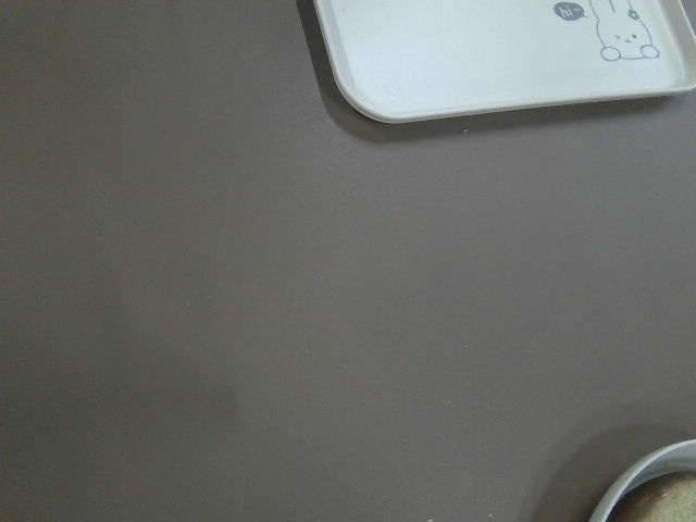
<question>Please tell me the depth of the point at [487, 325] as seen from the camera. (Unit: centimeters)</question>
<answer>29.6</answer>
<question>Give the 3D distance separating the point at [81, 235] and the point at [392, 119]. (Unit: centimeters)</question>
<answer>18.2</answer>
<question>Which is the more faraway one, the point at [81, 235] or the point at [372, 144]?</question>
<answer>point at [372, 144]</answer>
